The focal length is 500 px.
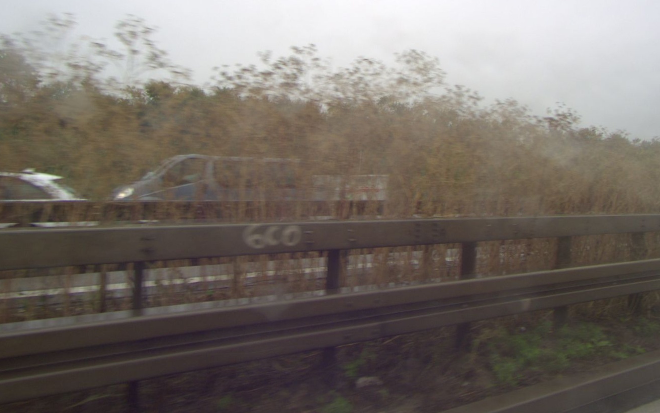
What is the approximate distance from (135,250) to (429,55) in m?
2.97

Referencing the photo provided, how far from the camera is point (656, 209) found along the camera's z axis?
6.16 m

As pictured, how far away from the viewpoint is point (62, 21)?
307cm

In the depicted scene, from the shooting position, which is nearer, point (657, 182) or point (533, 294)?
point (533, 294)

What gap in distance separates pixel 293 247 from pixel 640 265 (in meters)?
3.71

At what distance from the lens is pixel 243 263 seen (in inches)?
149

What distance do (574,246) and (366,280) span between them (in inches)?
104

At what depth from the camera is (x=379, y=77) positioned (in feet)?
14.7

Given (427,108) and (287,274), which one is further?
(427,108)

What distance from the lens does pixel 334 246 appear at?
11.3ft

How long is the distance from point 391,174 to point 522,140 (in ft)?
4.20

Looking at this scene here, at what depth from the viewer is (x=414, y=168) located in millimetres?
4696

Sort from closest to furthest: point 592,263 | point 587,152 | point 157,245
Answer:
1. point 157,245
2. point 592,263
3. point 587,152

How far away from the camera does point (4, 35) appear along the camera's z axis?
3.27 meters

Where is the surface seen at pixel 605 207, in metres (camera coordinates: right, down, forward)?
(3.12, 0.01, 5.74)

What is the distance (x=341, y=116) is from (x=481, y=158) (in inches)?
52.1

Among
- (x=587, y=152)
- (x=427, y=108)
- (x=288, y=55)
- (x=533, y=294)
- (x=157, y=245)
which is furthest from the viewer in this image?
(x=587, y=152)

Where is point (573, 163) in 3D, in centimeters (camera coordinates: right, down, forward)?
(266, -45, 549)

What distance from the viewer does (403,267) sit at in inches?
187

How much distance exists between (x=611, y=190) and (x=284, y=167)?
399 centimetres

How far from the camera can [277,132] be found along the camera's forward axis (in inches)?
144

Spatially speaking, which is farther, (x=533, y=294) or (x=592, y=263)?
(x=592, y=263)

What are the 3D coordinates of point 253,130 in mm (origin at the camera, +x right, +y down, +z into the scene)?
(-573, -551, 3712)
